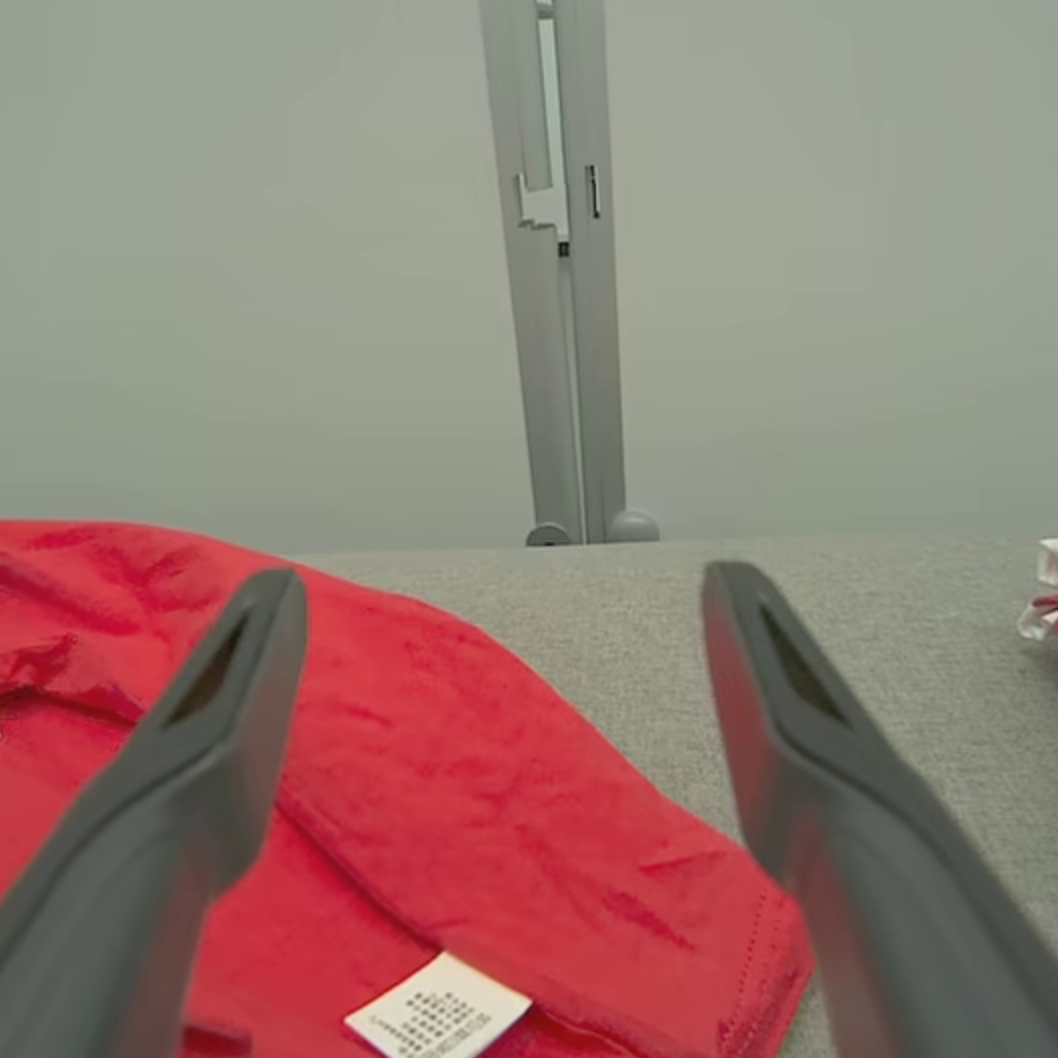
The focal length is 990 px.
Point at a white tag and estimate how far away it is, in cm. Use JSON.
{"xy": [445, 1013], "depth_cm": 21.6}
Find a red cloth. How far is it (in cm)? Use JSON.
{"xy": [481, 843], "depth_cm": 24.7}
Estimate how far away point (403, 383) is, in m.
0.753
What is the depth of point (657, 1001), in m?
0.217
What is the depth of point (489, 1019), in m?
0.215
